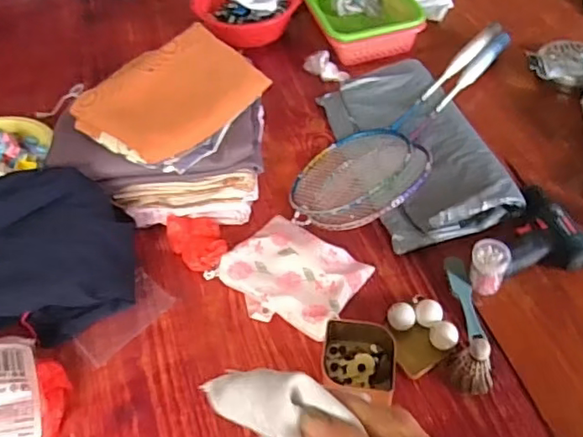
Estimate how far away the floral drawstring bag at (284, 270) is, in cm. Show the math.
Edges: (227, 251), (339, 316)
Actual size ≈ 19.9 cm
Size in the image = √((339 − 227)² + (316 − 251)²) = 129 px
Focal length ≈ 570 px
Depth = focal length × actual size / size in the image = 570 × 19.9 / 129 = 87.9 cm
